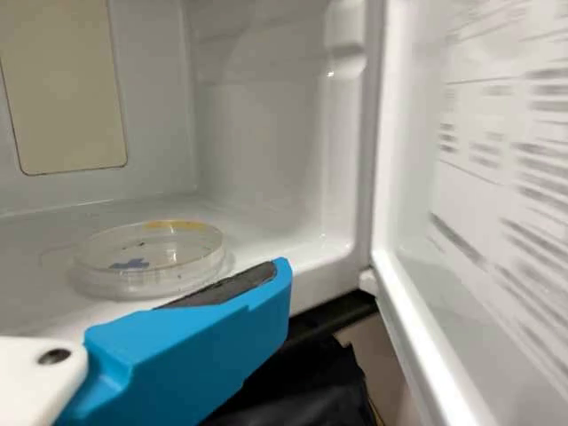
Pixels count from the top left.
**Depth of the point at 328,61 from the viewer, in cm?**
~27.2cm

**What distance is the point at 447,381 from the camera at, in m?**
~0.177m

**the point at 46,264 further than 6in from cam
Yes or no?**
yes

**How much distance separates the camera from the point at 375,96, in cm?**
~25.9cm

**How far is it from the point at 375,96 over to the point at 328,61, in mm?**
~42mm

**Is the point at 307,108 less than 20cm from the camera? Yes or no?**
no

